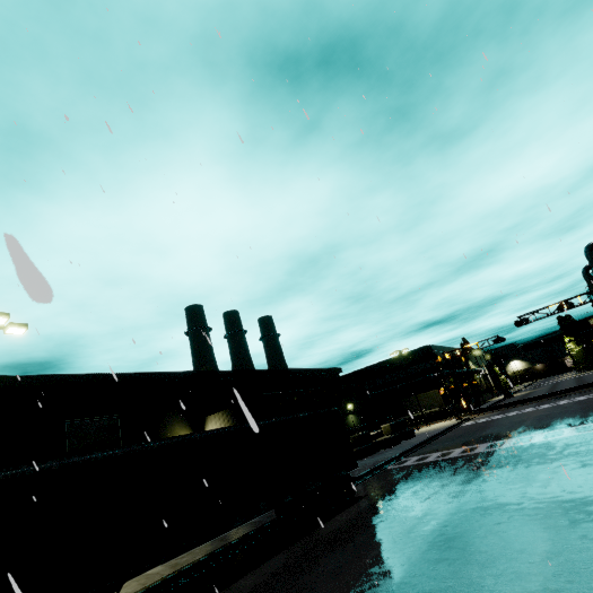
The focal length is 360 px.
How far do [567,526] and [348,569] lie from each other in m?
4.83

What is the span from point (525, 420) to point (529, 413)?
498cm

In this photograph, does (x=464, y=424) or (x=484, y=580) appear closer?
(x=484, y=580)

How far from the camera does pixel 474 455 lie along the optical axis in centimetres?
1891

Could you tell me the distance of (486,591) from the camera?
6094 millimetres

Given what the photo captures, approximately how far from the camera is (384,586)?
23.3 feet

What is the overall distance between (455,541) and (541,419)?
22.4 m

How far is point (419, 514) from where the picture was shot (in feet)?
37.1

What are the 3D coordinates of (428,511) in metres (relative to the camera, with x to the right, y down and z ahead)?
(4.14, 6.87, 11.41)

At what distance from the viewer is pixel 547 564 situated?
6512mm

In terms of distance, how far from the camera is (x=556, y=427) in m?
21.1

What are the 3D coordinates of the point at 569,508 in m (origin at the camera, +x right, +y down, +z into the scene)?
(6.47, 5.12, 8.79)

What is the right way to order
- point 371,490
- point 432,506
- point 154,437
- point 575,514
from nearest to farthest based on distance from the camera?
point 575,514
point 432,506
point 371,490
point 154,437

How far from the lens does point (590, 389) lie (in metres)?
38.6

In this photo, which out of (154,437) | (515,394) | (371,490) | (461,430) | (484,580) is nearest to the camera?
(484,580)

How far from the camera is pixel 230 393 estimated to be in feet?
115

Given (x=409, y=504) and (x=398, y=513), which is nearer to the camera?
(x=398, y=513)

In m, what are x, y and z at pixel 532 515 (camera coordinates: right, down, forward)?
(5.72, 5.41, 8.94)

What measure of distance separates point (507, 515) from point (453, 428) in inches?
1165

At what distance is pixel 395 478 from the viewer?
1833 centimetres

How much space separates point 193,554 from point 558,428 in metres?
20.0

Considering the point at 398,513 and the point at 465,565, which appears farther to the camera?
the point at 398,513

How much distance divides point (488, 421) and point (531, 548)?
3095 cm
